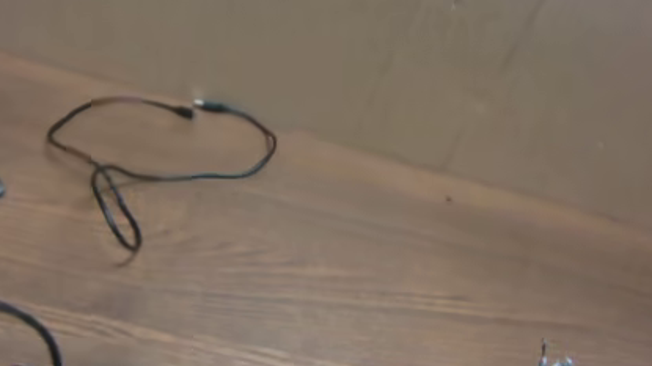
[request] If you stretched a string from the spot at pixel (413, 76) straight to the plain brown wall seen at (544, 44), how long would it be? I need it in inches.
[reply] 6.5 in
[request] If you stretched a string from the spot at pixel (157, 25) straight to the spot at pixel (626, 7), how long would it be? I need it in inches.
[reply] 22.8 in
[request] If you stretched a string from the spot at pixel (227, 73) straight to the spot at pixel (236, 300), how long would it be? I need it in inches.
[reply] 13.5 in
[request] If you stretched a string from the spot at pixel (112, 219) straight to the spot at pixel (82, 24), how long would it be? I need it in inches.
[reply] 11.8 in
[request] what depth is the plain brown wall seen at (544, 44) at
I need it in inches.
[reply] 26.8 in
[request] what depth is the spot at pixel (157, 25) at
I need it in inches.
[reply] 25.5 in
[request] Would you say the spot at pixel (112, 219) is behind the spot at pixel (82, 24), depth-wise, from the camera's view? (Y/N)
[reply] N
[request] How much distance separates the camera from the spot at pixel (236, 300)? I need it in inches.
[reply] 18.2 in
